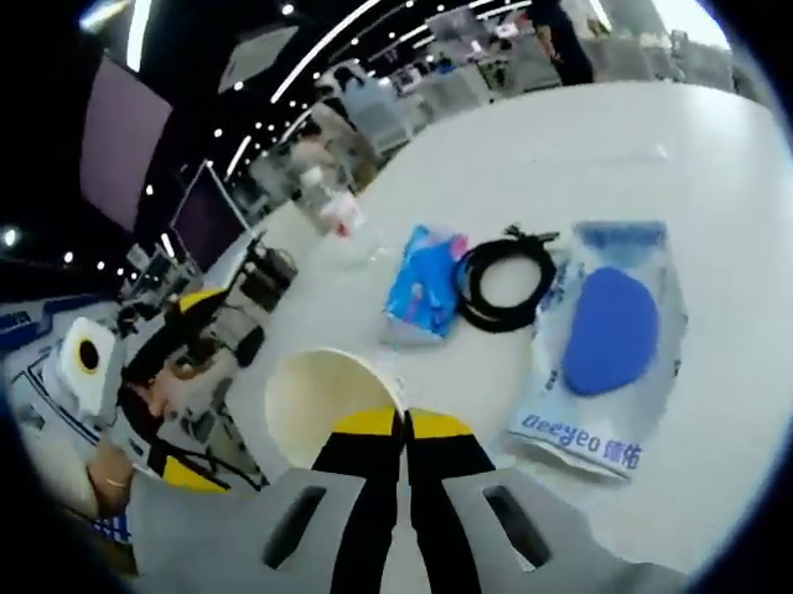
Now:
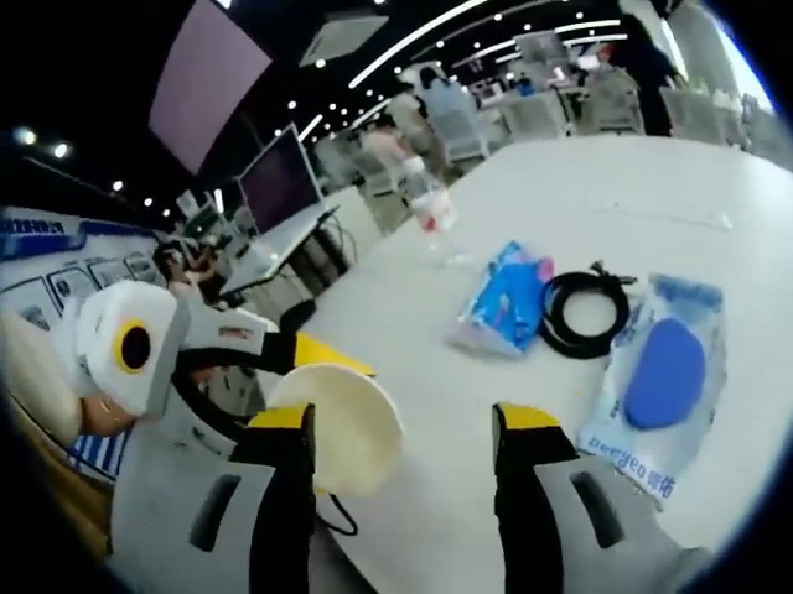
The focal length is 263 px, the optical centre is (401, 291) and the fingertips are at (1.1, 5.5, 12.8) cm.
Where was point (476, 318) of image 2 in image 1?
[388, 314]
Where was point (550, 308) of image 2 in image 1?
[467, 286]
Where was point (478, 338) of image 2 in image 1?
[394, 333]
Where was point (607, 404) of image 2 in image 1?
[541, 375]
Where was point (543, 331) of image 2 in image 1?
[463, 310]
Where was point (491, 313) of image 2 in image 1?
[402, 305]
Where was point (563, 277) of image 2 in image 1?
[476, 250]
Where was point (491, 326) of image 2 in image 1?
[403, 319]
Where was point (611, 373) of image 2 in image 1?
[541, 341]
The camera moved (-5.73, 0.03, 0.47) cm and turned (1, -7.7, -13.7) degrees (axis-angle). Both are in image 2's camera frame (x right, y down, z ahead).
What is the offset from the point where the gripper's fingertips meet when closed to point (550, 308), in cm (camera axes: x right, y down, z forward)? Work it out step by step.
Same point in image 1: (467, 286)
Lens distortion: too large to triangulate
Estimated depth ≈ 24.2 cm
Right of the camera ≈ 15.5 cm
Down from the camera ≈ 1.8 cm
Offset = (right, down, depth) − fingertips = (15.5, 1.8, 24.2) − (1.1, 5.5, 12.8) = (14.4, -3.7, 11.4) cm
Is that point where the fingertips would close? no
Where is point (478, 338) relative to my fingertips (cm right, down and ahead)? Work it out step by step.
Same point in image 1: (394, 333)
Lens distortion: small
With the camera's turn undone = (394, 333) rotated by (-1, 7.7, 13.7) degrees = (419, 339)
Parallax in x = 419 − 478 = -59 px
Pixels from centre = 419 − 401 = 18 px
Depth = (focal length × move right − pixels from centre × move ahead) ÷ parallax = (263 × (-5.73) − 18 × 0.47) ÷ (-59) = (-1506.99 − 8.46) ÷ (-59) = -1515.45 ÷ (-59) = 25.7 cm
Right of the camera ≈ 7.9 cm
Down from the camera ≈ 4.8 cm
Offset = (right, down, depth) − fingertips = (7.9, 4.8, 25.7) − (1.1, 5.5, 12.8) = (6.8, -0.7, 12.9) cm
Is that point where the fingertips would close? no
